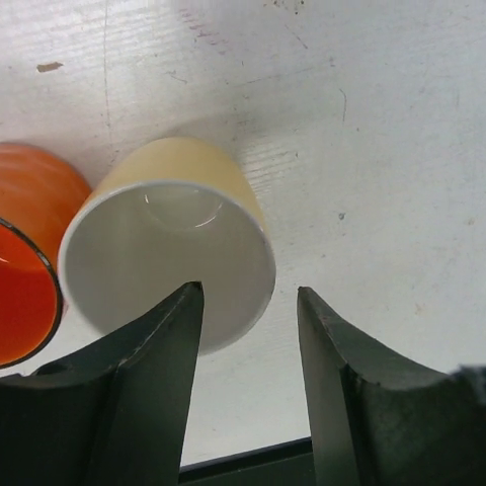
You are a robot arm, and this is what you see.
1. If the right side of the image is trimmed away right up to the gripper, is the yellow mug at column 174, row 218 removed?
no
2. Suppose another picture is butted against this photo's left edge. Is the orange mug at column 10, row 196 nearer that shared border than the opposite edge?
yes
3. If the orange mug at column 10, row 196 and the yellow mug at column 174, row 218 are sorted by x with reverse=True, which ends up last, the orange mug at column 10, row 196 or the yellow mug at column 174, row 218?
the orange mug
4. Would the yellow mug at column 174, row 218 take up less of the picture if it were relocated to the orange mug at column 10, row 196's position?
no
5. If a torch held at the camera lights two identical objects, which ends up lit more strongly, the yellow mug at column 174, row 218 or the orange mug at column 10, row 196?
the orange mug
